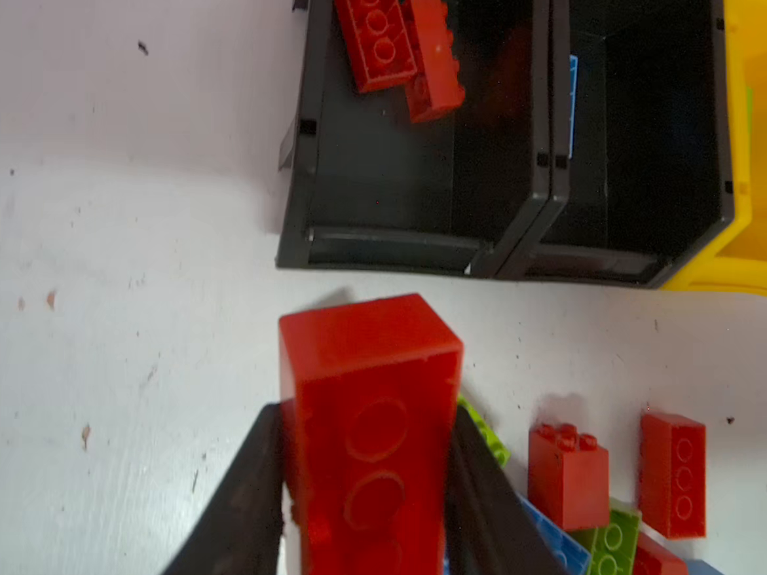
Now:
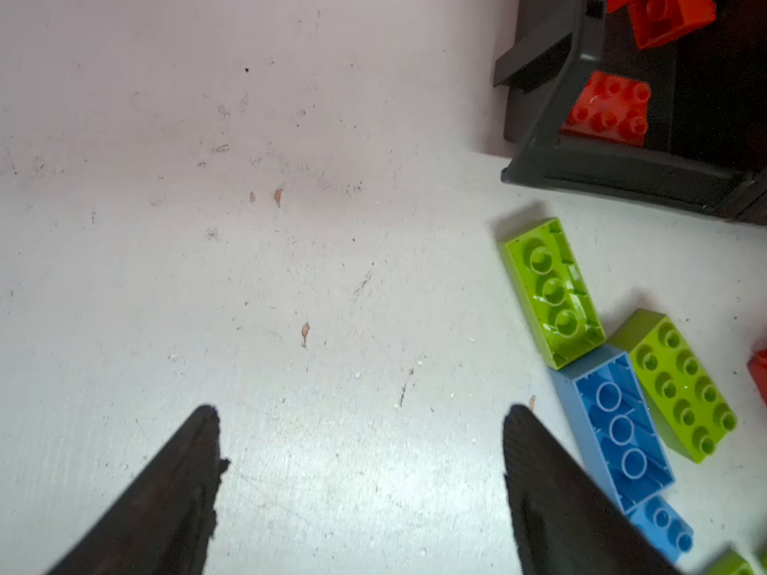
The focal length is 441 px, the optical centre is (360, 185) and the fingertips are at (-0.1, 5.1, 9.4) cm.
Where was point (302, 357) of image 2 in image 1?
[83, 461]
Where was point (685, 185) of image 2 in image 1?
[441, 256]
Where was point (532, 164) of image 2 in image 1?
[295, 252]
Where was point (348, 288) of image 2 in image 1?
[133, 383]
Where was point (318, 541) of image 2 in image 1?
out of view
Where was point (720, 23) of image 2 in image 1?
[476, 101]
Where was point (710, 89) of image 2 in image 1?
[471, 161]
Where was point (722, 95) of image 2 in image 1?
[478, 168]
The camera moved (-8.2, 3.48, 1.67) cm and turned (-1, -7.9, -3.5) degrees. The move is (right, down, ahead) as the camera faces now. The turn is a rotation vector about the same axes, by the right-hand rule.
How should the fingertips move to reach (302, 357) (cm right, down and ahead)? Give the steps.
In image 1: (83, 461)
Lens distortion: small
With the camera's turn undone = (83, 461) rotated by (1, 7.9, 3.5) degrees = (149, 417)
Disparity in x = 149 − 302 = -153 px
Pixels from centre = 149 − 360 = -211 px
Depth = (focal length × move right − pixels from centre × move ahead) / disparity = (441 × (-8.2) − (-211) × 1.67) / (-153) = (-3616.2 − (-352.37)) / (-153) = -3263.83 / (-153) = 21.3 cm
Right of the camera ≈ -2.8 cm
Down from the camera ≈ 7.8 cm
From the fingertips = (right, down, depth) − fingertips = (-2.8, 7.8, 21.3) − (-0.1, 5.1, 9.4) = (-2.7, 2.7, 11.9) cm
Between the fingers? no
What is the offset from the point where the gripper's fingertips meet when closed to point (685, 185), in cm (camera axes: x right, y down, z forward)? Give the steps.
In image 1: (441, 256)
Lens distortion: small
With the camera's turn undone = (441, 256) rotated by (1, 7.9, 3.5) degrees = (501, 257)
Disparity in x = 501 − 685 = -184 px
Pixels from centre = 501 − 360 = 141 px
Depth = (focal length × move right − pixels from centre × move ahead) / disparity = (441 × (-8.2) − 141 × 1.67) / (-184) = (-3616.2 − 235.47) / (-184) = -3851.67 / (-184) = 20.9 cm
Right of the camera = (x − centre x) × depth / focal length = (685 − 360) × 20.9 / 441 = 15.4 cm
Down from the camera = (y − centre y) × depth / focal length = (185 − 185) × 20.9 / 441 = 0.0 cm
From the fingertips = (right, down, depth) − fingertips = (15.4, 0.0, 20.9) − (-0.1, 5.1, 9.4) = (15.5, -5.1, 11.5) cm
Between the fingers? no
